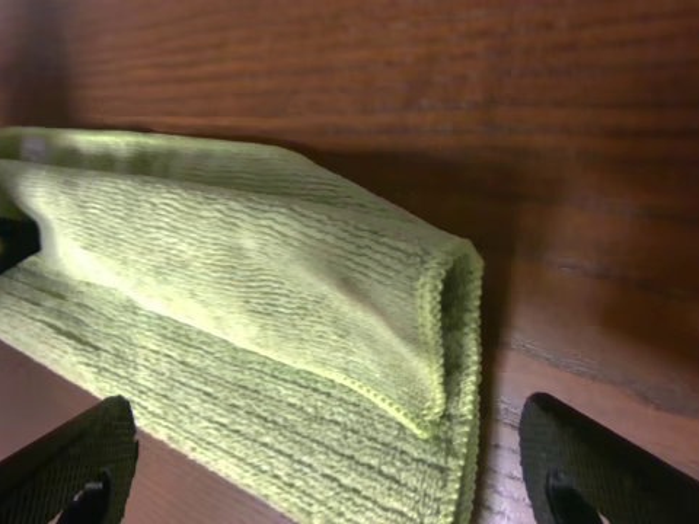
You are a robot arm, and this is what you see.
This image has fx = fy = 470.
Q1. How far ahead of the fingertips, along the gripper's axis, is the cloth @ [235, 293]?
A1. 2.4 in.

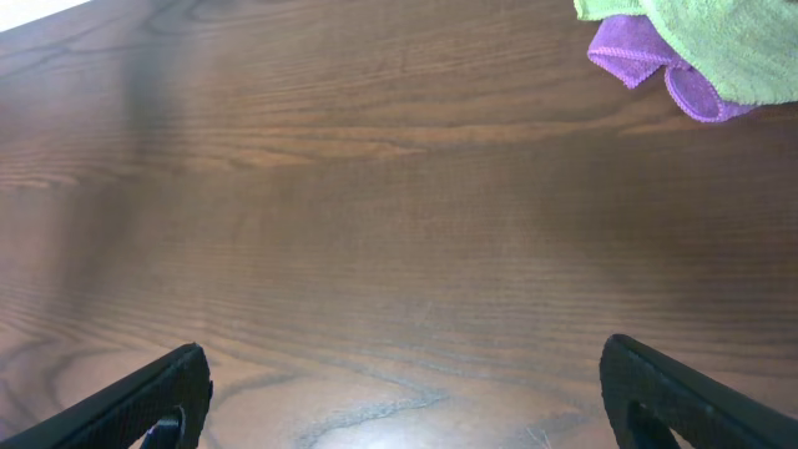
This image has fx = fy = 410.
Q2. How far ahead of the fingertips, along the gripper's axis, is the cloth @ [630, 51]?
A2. 8.9 in.

